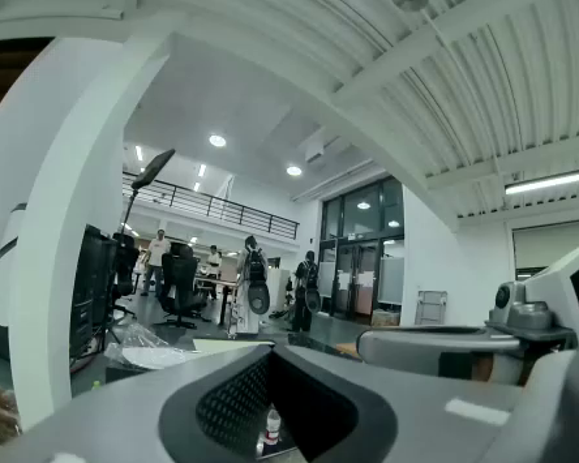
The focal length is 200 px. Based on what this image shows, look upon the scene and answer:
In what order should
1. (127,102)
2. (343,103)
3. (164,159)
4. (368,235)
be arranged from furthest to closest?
(368,235), (343,103), (164,159), (127,102)

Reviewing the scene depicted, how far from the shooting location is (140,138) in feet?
18.575

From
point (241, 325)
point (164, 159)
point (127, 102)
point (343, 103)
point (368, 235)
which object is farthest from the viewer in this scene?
point (368, 235)

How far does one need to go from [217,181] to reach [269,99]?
4.070m

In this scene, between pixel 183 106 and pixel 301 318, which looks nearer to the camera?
pixel 301 318

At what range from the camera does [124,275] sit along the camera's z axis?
6.466 feet

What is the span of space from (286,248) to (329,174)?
3148 millimetres

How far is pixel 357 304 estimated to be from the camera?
5.383m

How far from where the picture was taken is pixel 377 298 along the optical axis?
4982 millimetres

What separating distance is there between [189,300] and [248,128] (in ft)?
17.299

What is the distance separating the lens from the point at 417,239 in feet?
13.746

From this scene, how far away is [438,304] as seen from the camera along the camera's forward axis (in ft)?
11.137

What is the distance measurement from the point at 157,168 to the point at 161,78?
4.789 m

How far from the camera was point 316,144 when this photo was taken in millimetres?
5570

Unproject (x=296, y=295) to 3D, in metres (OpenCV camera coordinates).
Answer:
(0.147, 1.194, 3.561)

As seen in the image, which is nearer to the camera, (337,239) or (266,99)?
(266,99)

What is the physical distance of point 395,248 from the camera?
198.39 inches

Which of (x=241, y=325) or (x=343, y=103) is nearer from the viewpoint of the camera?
(x=343, y=103)

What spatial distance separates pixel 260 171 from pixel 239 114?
246.3 cm

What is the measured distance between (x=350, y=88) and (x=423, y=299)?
4.155 m

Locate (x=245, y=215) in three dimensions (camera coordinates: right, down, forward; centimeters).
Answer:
(-160.6, -59.4, 714.3)

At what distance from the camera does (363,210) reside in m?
6.248

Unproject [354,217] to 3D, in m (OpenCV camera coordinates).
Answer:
(2.150, -0.491, 6.483)
